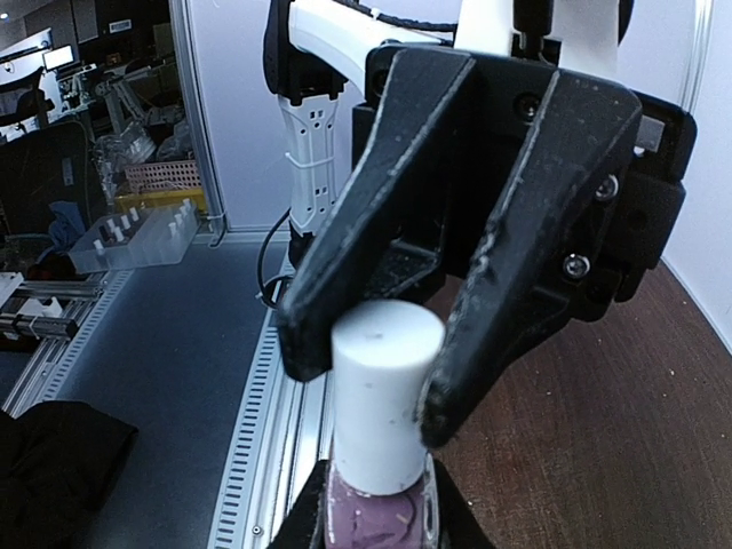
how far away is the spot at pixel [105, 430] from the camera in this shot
0.399 m, roughly.
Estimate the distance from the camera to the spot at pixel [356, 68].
That's 0.260 m.
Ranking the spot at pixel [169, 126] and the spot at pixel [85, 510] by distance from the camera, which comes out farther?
Probably the spot at pixel [169, 126].
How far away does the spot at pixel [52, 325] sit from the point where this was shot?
The depth is 0.553 m.
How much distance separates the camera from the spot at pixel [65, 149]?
Roughly 0.992 m from the viewpoint.
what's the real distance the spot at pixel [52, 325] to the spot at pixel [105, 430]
They're about 0.313 m apart.
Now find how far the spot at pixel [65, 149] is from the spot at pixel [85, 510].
About 1.196 m.
